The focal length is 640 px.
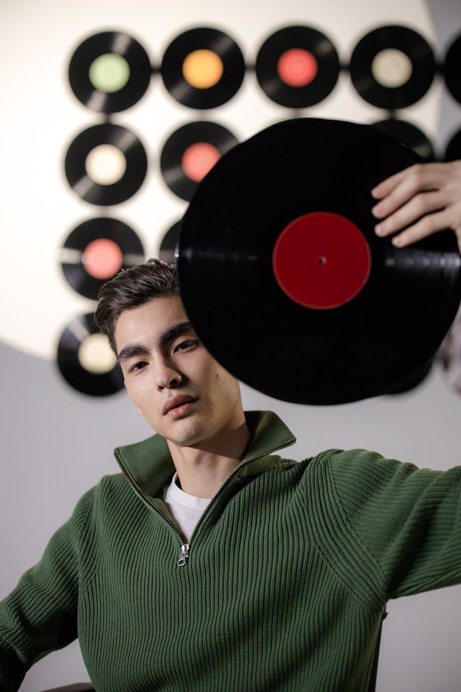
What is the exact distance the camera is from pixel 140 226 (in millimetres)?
1940

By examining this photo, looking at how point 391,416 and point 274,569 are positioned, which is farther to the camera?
point 391,416

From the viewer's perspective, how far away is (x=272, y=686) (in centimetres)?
101

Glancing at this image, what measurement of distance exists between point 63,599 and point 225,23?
64.8 inches

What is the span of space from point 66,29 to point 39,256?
0.70 metres

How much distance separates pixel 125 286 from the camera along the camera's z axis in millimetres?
1212

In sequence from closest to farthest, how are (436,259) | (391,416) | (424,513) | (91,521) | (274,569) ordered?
(436,259)
(424,513)
(274,569)
(91,521)
(391,416)

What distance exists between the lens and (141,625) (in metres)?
1.11

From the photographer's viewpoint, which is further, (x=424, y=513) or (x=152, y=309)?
(x=152, y=309)

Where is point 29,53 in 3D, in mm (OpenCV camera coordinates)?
(-621, -903, 1969)

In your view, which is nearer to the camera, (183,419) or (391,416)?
(183,419)

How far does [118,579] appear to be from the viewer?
1.16 meters

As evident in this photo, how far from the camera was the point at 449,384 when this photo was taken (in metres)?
1.89

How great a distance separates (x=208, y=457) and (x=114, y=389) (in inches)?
32.0

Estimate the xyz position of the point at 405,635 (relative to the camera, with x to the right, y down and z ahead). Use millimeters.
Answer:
(512, 844, 1856)

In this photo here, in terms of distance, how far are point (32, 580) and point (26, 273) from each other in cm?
103

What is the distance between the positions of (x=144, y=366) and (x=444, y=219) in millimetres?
636

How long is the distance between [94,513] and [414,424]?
40.6 inches

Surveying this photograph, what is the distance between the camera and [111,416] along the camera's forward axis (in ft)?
6.35

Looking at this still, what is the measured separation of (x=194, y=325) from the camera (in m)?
0.75

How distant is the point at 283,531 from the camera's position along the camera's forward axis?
3.46 ft

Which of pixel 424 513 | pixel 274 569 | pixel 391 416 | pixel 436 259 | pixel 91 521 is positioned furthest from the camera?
pixel 391 416

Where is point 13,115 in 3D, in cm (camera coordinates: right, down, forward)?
(-67, -72, 198)
